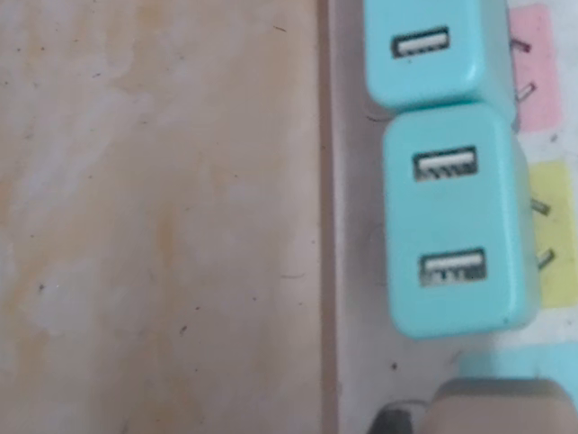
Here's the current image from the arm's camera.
The spot at pixel (413, 199) and the spot at pixel (314, 12): which of them is farther from the lens?
the spot at pixel (314, 12)
The spot at pixel (84, 118) and the spot at pixel (319, 285): which of them is farther from the lens?
the spot at pixel (84, 118)
The spot at pixel (103, 262) and the spot at pixel (449, 159): which of them is farther from the lens?
the spot at pixel (103, 262)
What depth would a depth sensor at the camera report for the spot at pixel (241, 183)?
approximately 8.9 in
Can you estimate how far the spot at pixel (449, 159) is from the spot at pixel (314, 12)?
approximately 4.8 in
Please estimate how far the spot at pixel (413, 199) lies from the spot at pixel (241, 183).
approximately 4.6 in
How far is the spot at pixel (319, 285) away from the spot at pixel (84, 118)?
approximately 4.5 in
